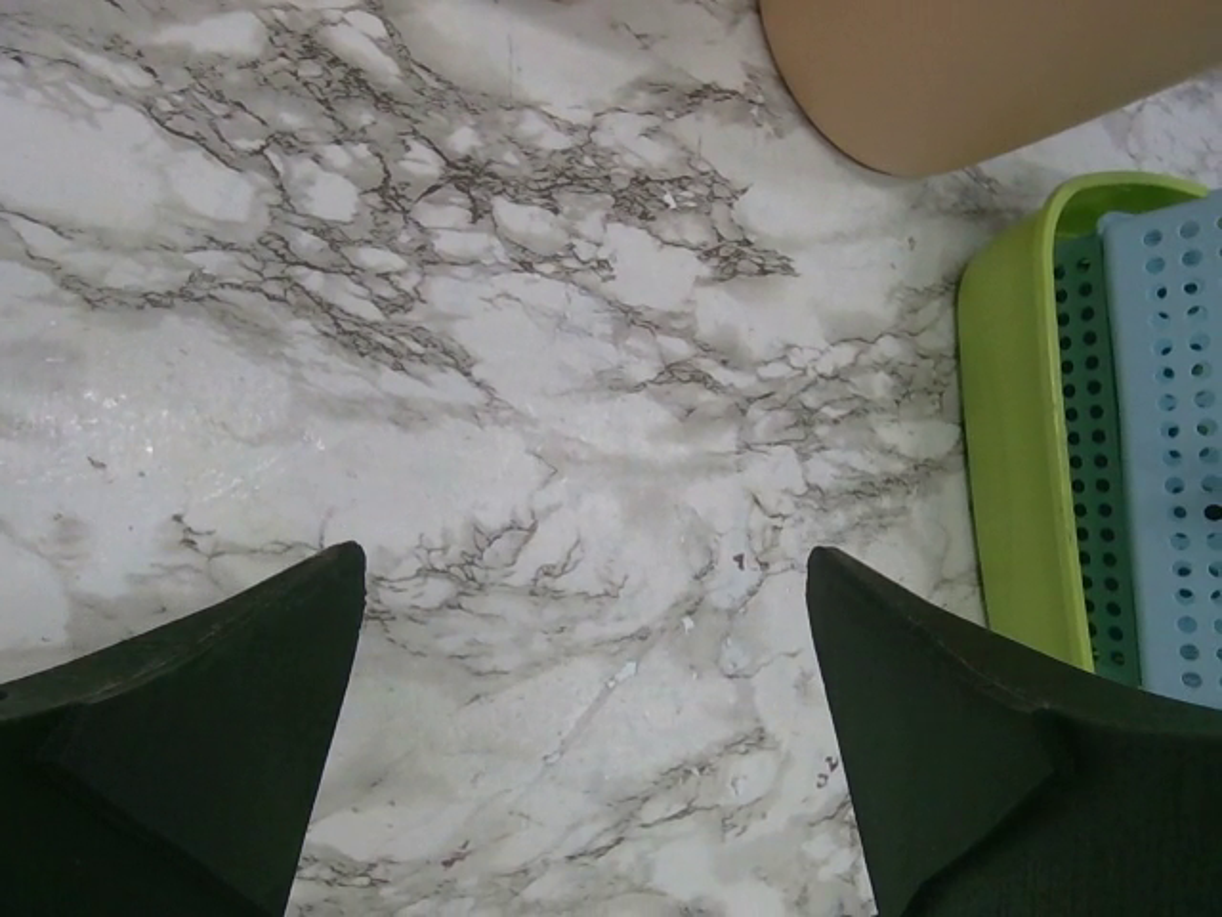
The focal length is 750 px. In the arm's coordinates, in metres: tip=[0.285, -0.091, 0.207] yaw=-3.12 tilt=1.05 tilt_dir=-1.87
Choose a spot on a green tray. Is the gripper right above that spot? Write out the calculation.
Green tray: at (1016, 430)
Going straight down, the gripper lands at: (383, 550)
Gap right in the picture ≈ 0.358 m
Gap up in the picture ≈ 0.068 m
Picture right, in the arm's axes = (cos(yaw), sin(yaw)) = (cos(-3.12), sin(-3.12)) = (-1.000, -0.022)
Picture up, in the arm's axes = (-sin(yaw), cos(yaw)) = (0.022, -1.000)
Move = gap right × picture right + gap up × picture up = 0.358 × (-1.000, -0.022) + 0.068 × (0.022, -1.000) = (-0.357, -0.076) m
Target = tip + move = (0.285, -0.091) + (-0.357, -0.076) = (-0.072, -0.167) m
Distance to move = √((-0.357)² + (-0.076)²) = 0.365 m
Lined up (within 0.02 m)? 0.365 ≥ 0.02, so no
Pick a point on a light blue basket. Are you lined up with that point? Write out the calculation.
Light blue basket: at (1165, 253)
Going straight down, the gripper lands at: (383, 550)
Gap right in the picture ≈ 0.372 m
Gap up in the picture ≈ 0.154 m
Picture right, in the arm's axes = (cos(yaw), sin(yaw)) = (cos(-3.12), sin(-3.12)) = (-1.000, -0.022)
Picture up, in the arm's axes = (-sin(yaw), cos(yaw)) = (0.022, -1.000)
Move = gap right × picture right + gap up × picture up = 0.372 × (-1.000, -0.022) + 0.154 × (0.022, -1.000) = (-0.369, -0.162) m
Target = tip + move = (0.285, -0.091) + (-0.369, -0.162) = (-0.084, -0.253) m
Distance to move = √((-0.369)² + (-0.162)²) = 0.403 m
Lined up (within 0.02 m)? 0.403 ≥ 0.02, so no
